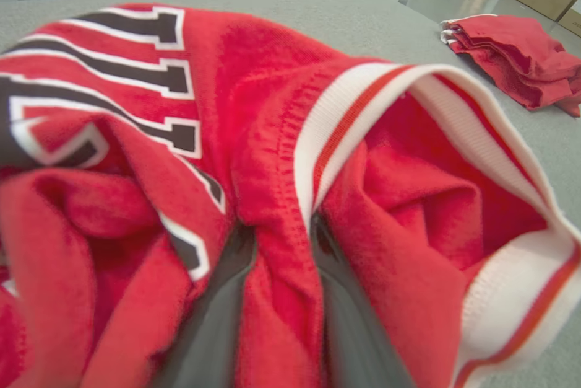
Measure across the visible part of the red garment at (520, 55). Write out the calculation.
Real size ≈ 14.7 cm
Edges: (471, 16), (579, 103)
Apparent size = sqrt((579 - 471)^2 + (103 - 16)^2) = 139 px
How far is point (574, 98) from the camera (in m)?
0.298
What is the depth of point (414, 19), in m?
0.365
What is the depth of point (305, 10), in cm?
29.5
